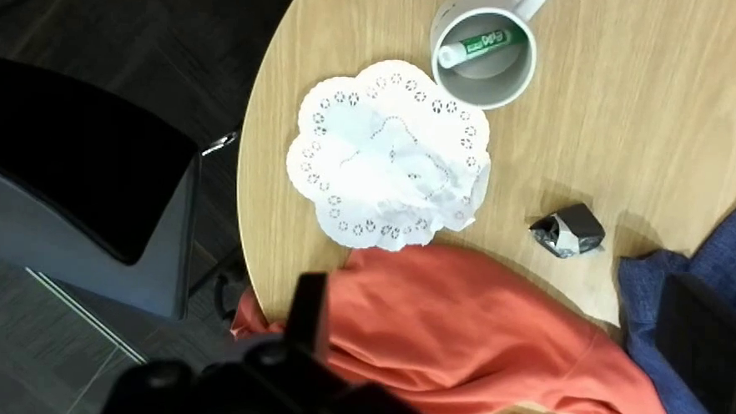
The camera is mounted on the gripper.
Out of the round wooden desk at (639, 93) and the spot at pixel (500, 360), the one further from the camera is the spot at pixel (500, 360).
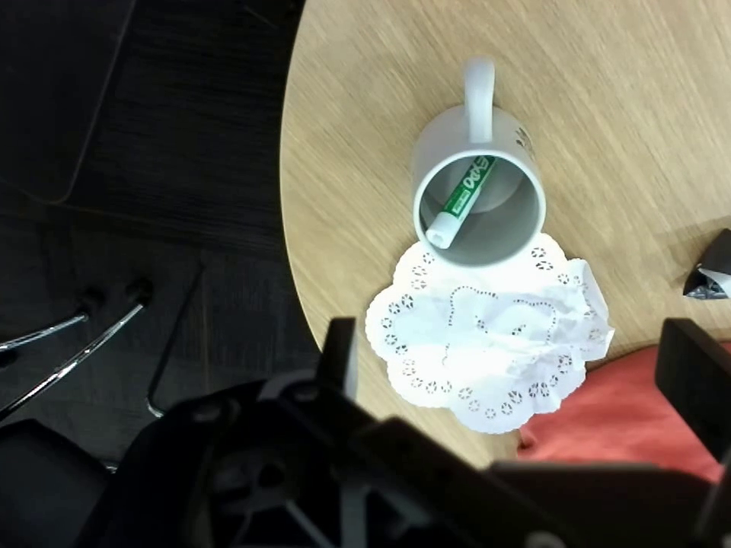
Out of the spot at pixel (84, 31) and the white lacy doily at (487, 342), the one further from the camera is the white lacy doily at (487, 342).
